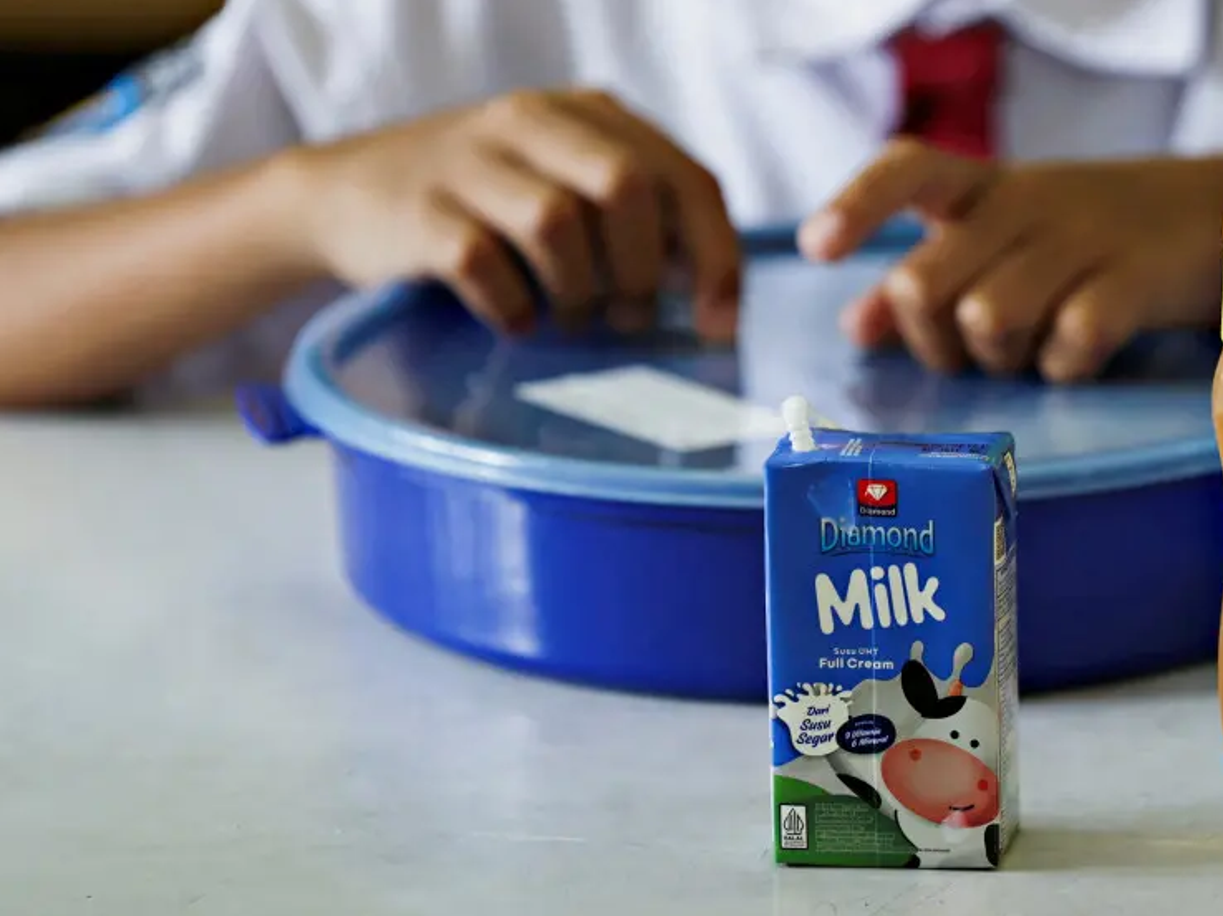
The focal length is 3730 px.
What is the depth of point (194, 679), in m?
0.923
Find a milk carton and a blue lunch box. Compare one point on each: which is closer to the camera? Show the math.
Milk carton: pixel (892, 648), depth ≈ 77.5 cm
Blue lunch box: pixel (690, 509), depth ≈ 86.2 cm
Comparison: 77.5 < 86.2
Closer to the camera: milk carton
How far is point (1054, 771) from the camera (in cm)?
85.1
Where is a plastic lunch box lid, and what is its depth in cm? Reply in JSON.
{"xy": [781, 350], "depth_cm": 104.1}
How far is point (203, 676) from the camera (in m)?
0.925
